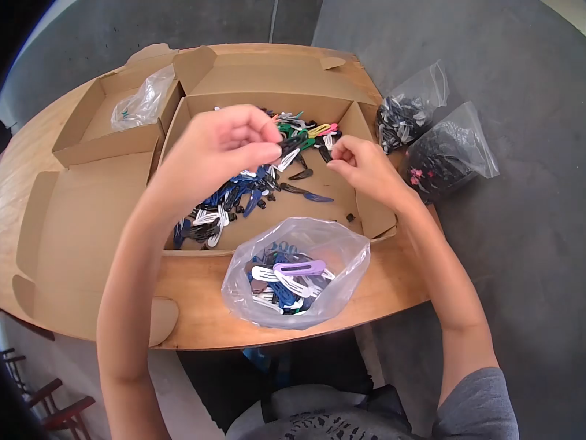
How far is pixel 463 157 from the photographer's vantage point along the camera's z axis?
0.858 feet

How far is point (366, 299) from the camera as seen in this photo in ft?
1.027

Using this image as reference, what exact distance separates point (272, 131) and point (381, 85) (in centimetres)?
55.2

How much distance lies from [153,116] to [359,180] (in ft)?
1.197

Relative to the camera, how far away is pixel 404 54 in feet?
1.340

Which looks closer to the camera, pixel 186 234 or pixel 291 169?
pixel 186 234

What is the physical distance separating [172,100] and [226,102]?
0.343ft

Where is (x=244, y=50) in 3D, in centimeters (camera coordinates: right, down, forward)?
(-16.7, -50.8, 53.5)

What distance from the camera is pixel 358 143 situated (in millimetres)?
265

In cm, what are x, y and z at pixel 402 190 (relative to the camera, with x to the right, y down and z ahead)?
(12.6, -3.4, 23.9)

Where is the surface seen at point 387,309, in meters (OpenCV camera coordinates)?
(0.144, 0.139, 0.309)

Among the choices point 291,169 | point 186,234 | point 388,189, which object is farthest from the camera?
point 291,169

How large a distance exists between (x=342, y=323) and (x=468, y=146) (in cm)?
33.1

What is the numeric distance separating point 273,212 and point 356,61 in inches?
25.48

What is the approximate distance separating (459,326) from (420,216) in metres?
0.164

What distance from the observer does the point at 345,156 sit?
0.318 metres

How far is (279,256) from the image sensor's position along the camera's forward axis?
0.844 ft

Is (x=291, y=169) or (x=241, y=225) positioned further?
(x=291, y=169)

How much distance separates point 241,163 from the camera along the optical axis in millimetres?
168

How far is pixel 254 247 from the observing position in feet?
0.590

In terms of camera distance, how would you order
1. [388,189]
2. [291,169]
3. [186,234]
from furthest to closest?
[291,169]
[186,234]
[388,189]

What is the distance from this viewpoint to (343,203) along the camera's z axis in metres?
0.366
